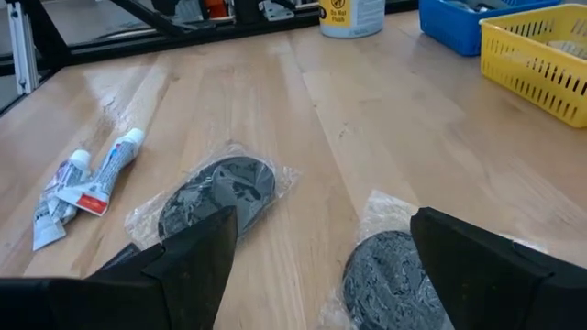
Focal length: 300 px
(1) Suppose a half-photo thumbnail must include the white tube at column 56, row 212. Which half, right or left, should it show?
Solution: Left
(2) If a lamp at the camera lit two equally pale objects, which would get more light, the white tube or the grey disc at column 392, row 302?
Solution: The grey disc
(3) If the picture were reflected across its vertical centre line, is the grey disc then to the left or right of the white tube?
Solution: Left
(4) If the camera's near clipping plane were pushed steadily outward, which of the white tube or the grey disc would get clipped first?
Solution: The grey disc
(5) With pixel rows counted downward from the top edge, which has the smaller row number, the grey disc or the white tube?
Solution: The white tube
